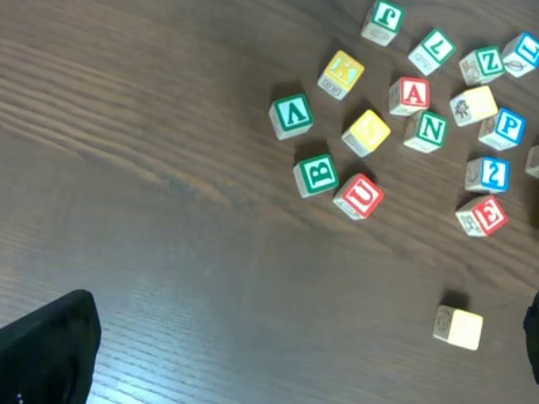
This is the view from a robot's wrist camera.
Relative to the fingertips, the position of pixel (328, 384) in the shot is lower.
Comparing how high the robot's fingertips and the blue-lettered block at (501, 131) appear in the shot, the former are lower.
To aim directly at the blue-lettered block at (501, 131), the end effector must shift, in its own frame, down.
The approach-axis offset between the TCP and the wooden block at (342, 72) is 13 inches.
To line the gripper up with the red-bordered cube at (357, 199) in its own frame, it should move 2 inches right and 5 inches down.
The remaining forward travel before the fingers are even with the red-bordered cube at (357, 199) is 11 inches.
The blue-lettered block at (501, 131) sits 16 inches from the gripper's fingertips.
